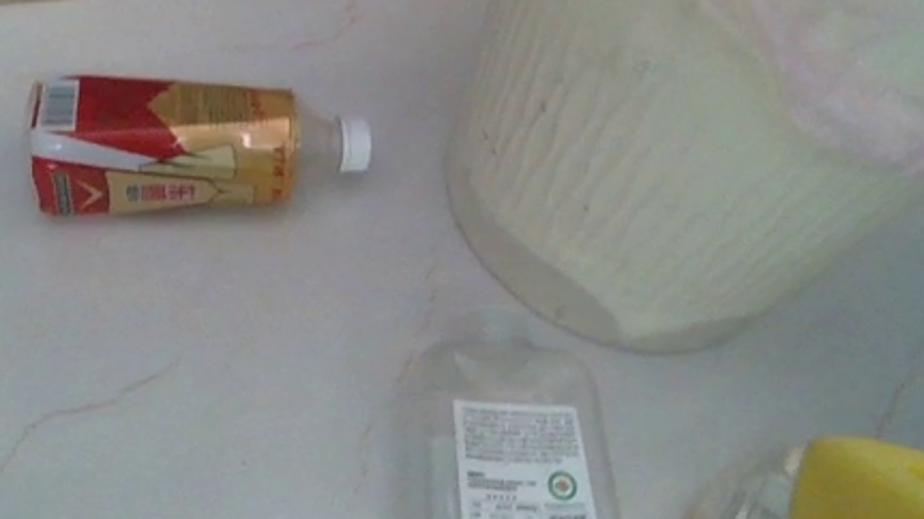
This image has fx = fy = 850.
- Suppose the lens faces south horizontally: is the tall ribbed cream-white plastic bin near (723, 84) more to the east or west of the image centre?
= west
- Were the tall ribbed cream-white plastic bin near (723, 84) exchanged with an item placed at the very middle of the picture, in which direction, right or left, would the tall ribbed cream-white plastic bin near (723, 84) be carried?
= left
